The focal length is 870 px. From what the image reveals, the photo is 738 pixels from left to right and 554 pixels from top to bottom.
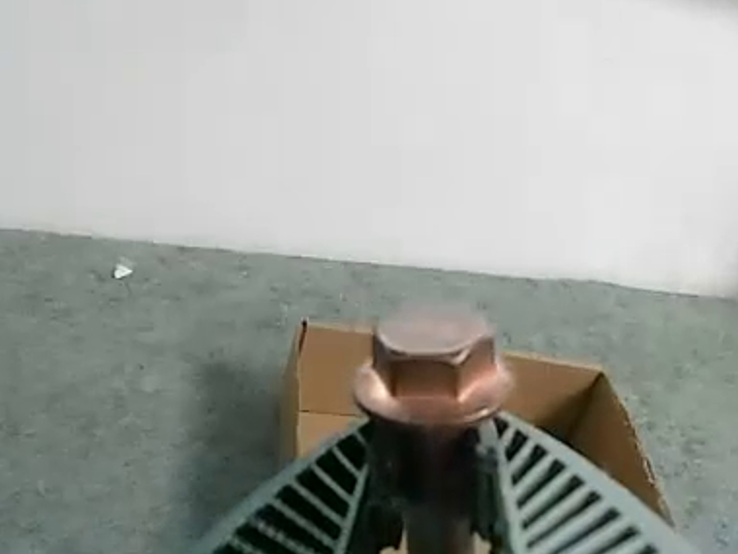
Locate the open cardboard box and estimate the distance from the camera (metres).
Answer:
(566, 403), 0.432 metres

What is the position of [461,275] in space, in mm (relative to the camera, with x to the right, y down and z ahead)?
(60, -1, 572)

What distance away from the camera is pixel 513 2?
1.586ft

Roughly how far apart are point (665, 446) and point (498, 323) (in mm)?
124

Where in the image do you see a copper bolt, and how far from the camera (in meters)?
(430, 506), 0.113 meters

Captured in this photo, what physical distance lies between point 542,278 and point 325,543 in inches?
20.26

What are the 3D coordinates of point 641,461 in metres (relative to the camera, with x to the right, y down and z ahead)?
(0.118, 0.080, 0.370)

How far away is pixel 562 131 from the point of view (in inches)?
21.17

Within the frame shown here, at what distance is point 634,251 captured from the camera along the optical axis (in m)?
0.61

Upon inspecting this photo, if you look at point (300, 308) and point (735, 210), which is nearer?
point (300, 308)

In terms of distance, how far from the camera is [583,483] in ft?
0.33

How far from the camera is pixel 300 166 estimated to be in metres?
0.51

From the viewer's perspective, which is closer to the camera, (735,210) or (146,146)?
(146,146)

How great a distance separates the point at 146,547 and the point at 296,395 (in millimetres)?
78

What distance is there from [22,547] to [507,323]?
0.30 metres

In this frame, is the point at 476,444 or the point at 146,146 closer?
the point at 476,444

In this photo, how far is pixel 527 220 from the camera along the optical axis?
57.3 centimetres

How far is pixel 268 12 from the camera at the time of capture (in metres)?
0.46

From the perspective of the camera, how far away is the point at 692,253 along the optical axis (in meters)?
0.62
